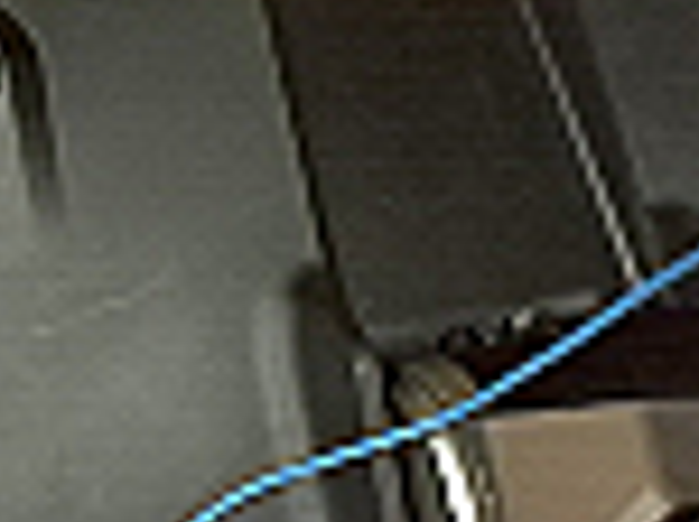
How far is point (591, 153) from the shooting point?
513 mm

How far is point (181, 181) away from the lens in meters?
0.424

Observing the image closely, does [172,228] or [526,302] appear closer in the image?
[172,228]

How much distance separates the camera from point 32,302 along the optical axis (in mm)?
394

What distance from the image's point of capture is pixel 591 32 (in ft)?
1.661

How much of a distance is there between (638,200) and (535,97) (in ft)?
0.289

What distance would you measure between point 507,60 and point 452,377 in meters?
0.245

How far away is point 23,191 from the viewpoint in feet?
1.327

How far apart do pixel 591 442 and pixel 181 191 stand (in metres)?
0.238

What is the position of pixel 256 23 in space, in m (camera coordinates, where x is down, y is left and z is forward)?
(-0.129, 0.051, 0.454)

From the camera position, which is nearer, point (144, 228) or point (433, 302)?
point (144, 228)

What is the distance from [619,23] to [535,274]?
0.160 meters

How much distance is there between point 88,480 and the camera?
0.381m

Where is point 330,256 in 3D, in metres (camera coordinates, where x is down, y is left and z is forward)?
(-0.002, 0.011, 0.461)

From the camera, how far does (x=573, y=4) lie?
1.681ft

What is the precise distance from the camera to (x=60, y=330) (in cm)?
39.4

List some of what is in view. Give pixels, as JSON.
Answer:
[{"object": "thin blue cable", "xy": [563, 358]}]
